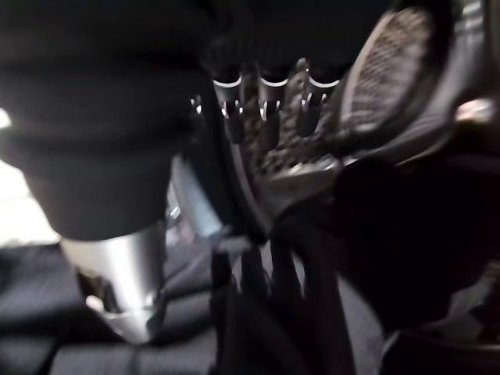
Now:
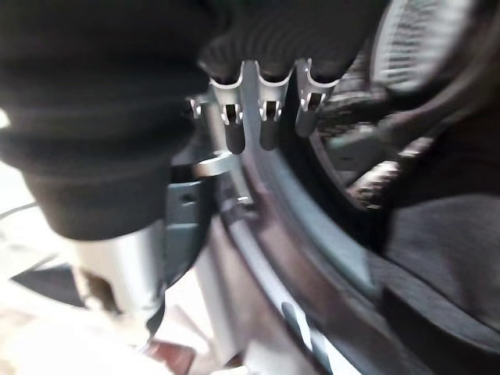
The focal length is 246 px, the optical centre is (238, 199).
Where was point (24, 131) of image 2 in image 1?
on the gripper
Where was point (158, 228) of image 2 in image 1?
on the gripper
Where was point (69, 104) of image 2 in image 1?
on the gripper
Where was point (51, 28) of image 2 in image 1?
on the gripper
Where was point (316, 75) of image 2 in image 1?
on the gripper
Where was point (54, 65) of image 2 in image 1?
on the gripper
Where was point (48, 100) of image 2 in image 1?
on the gripper
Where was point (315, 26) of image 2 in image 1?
on the gripper
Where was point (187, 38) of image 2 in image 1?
on the gripper
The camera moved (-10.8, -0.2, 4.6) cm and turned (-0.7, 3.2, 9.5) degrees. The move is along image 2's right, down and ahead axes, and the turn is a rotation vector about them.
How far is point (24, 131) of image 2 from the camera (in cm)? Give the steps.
Match in image 1: it moves with the camera, so can't triangulate
Depth ≈ 5.6 cm
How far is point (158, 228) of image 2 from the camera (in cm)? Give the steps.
Match in image 1: it moves with the camera, so can't triangulate
Depth ≈ 9.9 cm
